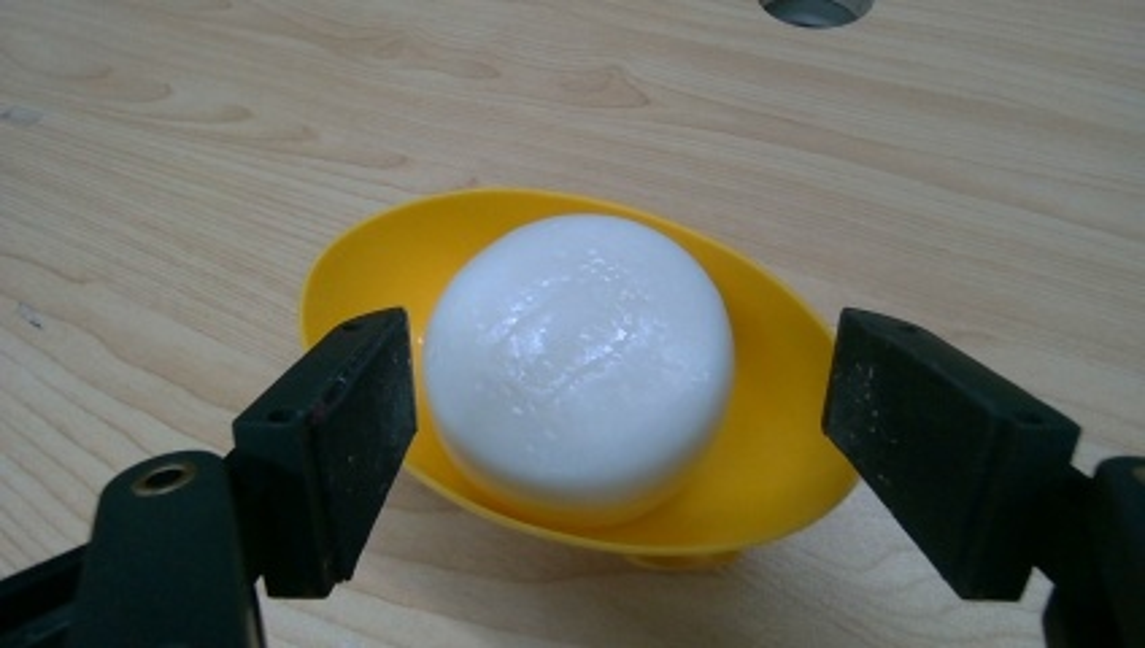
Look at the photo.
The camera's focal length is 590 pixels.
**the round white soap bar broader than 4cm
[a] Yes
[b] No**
a

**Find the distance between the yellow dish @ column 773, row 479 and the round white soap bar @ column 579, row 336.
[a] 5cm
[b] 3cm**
a

